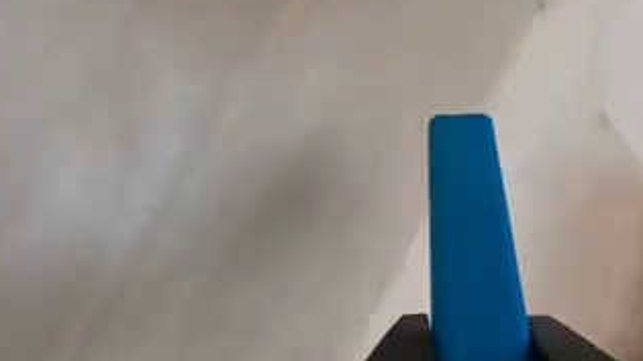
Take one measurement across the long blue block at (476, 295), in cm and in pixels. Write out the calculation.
Physical size: about 1.4 cm
Endpoints: (430, 298), (522, 294)
Size in the image = sqrt((522 - 430)^2 + (298 - 294)^2) = 92 px
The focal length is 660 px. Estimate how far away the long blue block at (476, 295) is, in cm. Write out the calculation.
Depth = focal length * physical size / size in the image = 660 * 1.4 / 92 = 10.0 cm
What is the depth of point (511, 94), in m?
0.223
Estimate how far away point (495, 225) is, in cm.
11.7
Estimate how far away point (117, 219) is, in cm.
14.5
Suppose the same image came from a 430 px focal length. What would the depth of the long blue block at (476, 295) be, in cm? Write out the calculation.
Depth = focal length * physical size / size in the image = 430 * 1.4 / 92 = 6.5 cm
